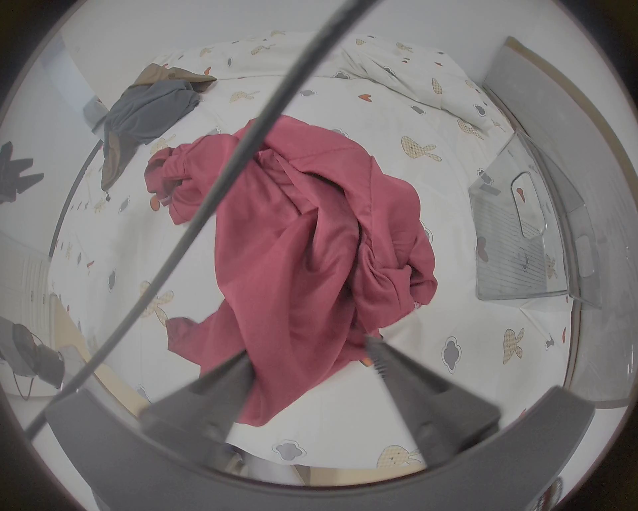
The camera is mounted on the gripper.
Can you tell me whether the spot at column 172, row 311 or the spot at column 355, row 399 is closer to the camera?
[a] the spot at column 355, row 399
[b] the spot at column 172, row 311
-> [a]
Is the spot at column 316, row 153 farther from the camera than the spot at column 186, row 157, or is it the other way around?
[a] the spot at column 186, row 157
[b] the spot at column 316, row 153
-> [a]
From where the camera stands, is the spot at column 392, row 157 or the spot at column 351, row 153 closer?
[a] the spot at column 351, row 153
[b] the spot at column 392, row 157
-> [a]
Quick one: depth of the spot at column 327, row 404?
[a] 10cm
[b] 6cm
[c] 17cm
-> [c]
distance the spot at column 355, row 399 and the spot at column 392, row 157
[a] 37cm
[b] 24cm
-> [a]
